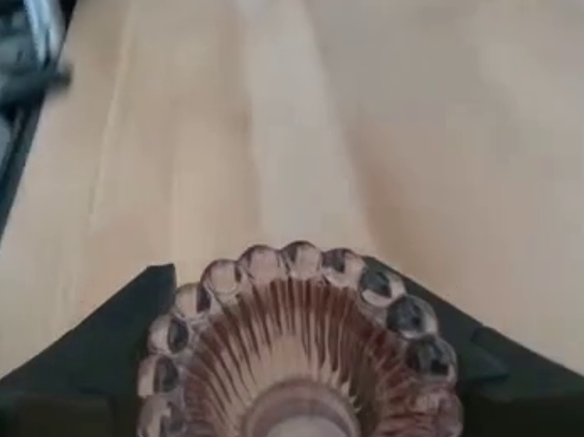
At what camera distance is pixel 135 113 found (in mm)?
338

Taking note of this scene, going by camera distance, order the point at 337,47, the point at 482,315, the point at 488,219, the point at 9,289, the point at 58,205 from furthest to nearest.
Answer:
the point at 337,47 > the point at 58,205 > the point at 9,289 > the point at 488,219 > the point at 482,315

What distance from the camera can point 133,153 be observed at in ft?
1.019

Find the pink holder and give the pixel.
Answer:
[302,385]

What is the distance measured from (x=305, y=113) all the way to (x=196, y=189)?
0.073m

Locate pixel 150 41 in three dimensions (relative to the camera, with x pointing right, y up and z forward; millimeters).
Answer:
(-107, 135, 397)

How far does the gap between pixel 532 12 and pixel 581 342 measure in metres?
0.197

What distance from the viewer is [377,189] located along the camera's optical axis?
0.253 metres

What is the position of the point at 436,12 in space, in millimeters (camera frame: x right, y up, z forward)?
(85, 123, 334)

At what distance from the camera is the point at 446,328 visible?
0.264 ft

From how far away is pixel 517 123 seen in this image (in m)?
0.261

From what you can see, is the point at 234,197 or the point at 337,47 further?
the point at 337,47

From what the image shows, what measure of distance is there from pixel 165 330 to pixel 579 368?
157 millimetres

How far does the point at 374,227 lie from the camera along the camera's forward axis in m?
0.239

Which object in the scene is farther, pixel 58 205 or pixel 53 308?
pixel 58 205

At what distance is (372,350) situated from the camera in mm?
83

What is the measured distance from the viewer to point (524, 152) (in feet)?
0.817

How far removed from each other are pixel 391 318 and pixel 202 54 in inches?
12.53
